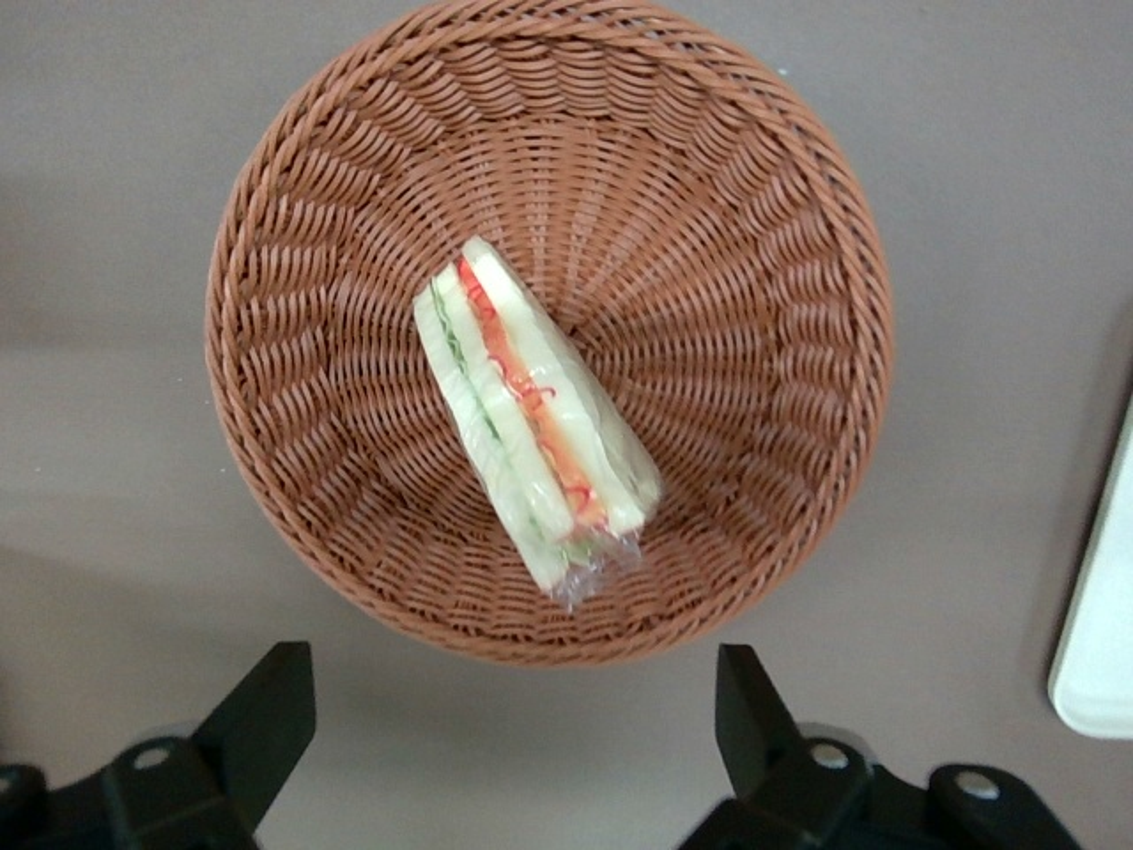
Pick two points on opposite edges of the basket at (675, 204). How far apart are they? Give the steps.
Real span ≈ 28.8 cm
Edges: (208, 332), (889, 332)
Apparent span = 889 − 208 = 681 px
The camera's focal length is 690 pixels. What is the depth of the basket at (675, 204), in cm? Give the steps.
Depth = focal length × real span / apparent span = 690 × 28.8 / 681 = 29.2 cm
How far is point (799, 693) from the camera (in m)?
0.41
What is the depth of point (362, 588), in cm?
33.1
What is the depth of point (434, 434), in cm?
34.9
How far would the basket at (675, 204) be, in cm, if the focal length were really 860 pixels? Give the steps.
Depth = focal length × real span / apparent span = 860 × 28.8 / 681 = 36.4 cm
